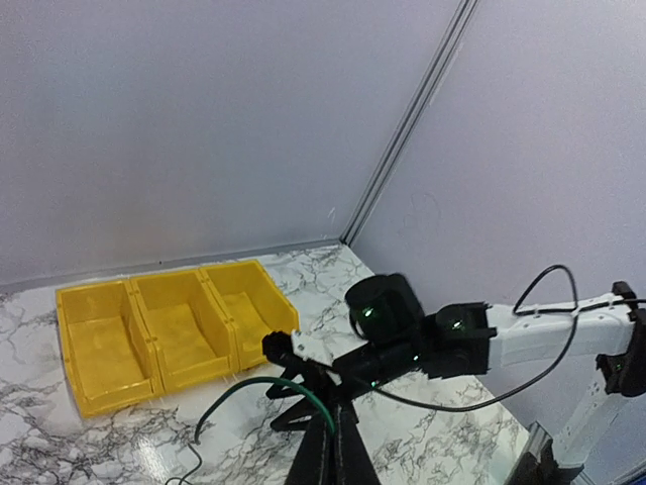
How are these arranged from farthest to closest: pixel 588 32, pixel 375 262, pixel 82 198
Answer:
pixel 375 262
pixel 588 32
pixel 82 198

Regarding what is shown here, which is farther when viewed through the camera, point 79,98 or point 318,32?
point 318,32

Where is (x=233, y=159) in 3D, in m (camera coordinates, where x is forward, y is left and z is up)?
(0.591, 0.174, 0.164)

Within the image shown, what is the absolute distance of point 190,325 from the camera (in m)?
0.530

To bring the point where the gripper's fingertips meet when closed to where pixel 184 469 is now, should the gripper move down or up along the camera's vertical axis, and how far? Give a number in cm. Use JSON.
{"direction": "down", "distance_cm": 22.5}

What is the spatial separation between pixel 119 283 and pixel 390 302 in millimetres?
386

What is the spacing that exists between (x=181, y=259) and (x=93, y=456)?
1.412ft

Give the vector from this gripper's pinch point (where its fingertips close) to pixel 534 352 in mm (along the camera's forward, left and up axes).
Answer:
(223, -224, -59)

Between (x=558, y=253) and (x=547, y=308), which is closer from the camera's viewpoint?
(x=547, y=308)

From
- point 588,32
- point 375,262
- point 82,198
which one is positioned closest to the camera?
point 82,198

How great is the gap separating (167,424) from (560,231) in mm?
787

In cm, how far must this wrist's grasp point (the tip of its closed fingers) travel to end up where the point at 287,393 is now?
36.8

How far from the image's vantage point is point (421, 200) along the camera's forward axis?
0.840m

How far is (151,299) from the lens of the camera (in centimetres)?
50.3

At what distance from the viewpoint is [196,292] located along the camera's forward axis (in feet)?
1.745

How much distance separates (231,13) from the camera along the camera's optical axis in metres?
0.405

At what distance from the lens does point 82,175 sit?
41.7 centimetres

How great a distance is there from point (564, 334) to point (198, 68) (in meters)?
0.595

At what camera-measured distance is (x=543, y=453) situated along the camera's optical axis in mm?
452

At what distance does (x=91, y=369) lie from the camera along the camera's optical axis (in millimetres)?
384

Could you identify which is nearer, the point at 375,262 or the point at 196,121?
the point at 196,121

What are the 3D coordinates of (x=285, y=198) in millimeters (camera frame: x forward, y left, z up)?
(747, 98, 113)

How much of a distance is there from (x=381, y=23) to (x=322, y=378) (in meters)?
0.638

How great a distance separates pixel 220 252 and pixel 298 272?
0.596ft

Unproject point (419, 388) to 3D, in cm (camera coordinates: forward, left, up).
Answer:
(62.2, -17.8, -27.5)

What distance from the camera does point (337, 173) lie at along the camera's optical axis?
800 mm

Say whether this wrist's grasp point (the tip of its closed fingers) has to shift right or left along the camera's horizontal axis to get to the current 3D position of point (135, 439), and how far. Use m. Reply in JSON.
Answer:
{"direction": "left", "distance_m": 0.251}
